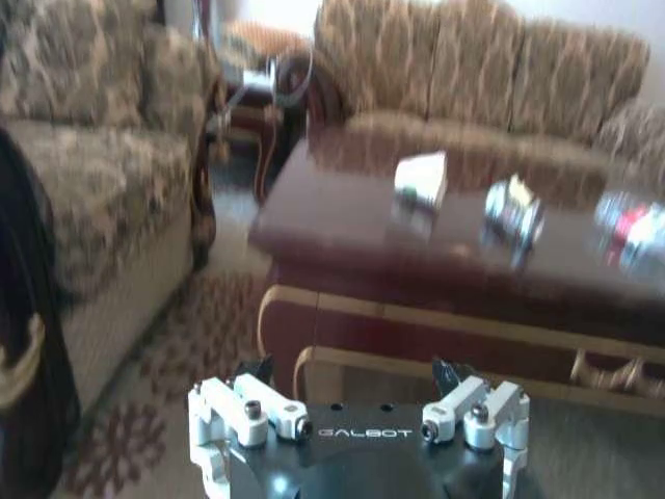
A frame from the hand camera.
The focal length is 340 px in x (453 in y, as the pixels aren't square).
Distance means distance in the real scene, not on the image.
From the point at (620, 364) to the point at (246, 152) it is 1834 millimeters.
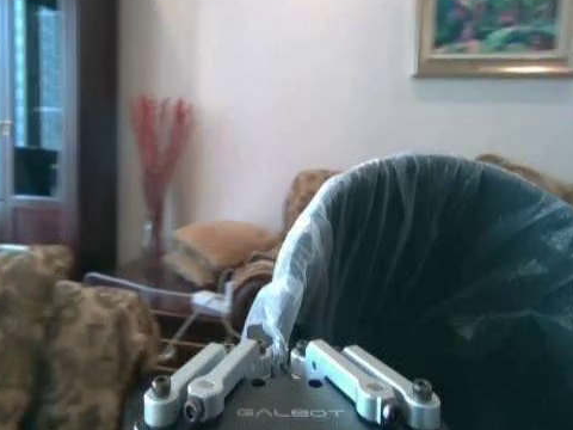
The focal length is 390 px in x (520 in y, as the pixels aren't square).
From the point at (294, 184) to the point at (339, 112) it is 470 millimeters.
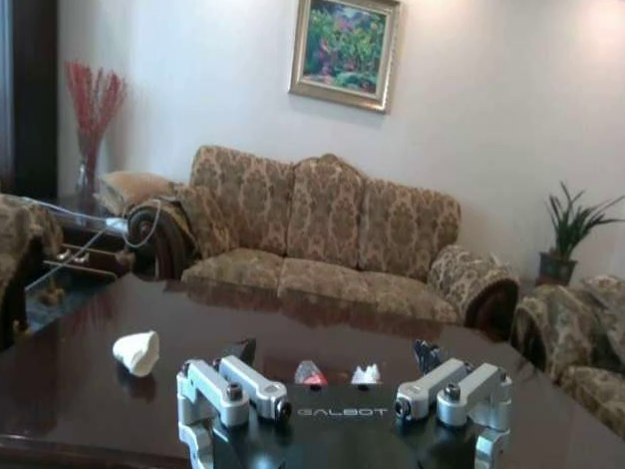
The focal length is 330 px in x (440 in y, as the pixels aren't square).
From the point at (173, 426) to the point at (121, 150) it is 2482 millimeters.
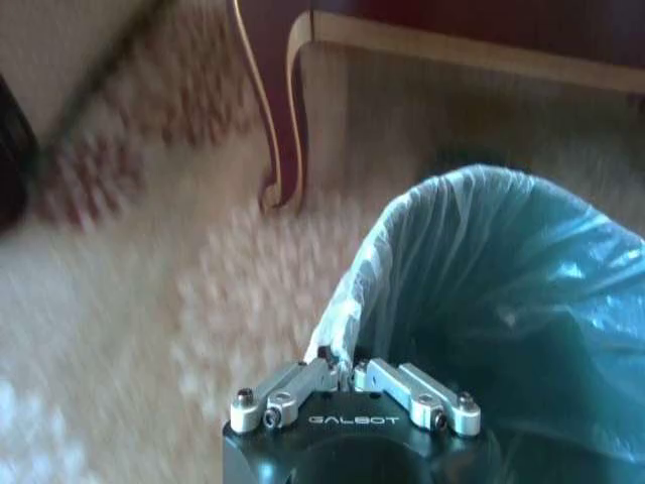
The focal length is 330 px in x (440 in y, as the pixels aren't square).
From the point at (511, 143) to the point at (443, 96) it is 220 millimeters.
